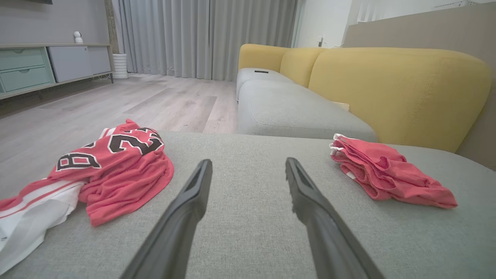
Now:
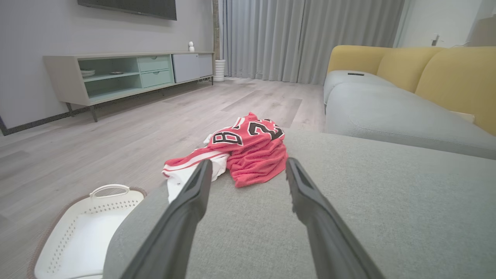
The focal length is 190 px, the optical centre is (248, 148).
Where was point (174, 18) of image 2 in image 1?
[48, 2]
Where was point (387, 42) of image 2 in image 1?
[286, 42]
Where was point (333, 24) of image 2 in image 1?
[239, 23]
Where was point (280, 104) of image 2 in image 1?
[194, 103]
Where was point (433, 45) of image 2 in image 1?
[319, 46]
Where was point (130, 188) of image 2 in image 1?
out of view
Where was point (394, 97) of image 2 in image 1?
[291, 92]
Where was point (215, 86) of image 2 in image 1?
[116, 85]
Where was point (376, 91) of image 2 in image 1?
[276, 87]
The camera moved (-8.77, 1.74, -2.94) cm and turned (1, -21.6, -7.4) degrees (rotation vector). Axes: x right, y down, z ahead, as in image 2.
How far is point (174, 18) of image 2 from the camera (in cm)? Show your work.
Match in image 1: (48, 2)
Lens distortion: too large to triangulate
Estimated depth: about 245.1 cm
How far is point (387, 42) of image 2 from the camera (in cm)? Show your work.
Match in image 1: (286, 42)
Lens distortion: too large to triangulate
Estimated depth: about 300.2 cm
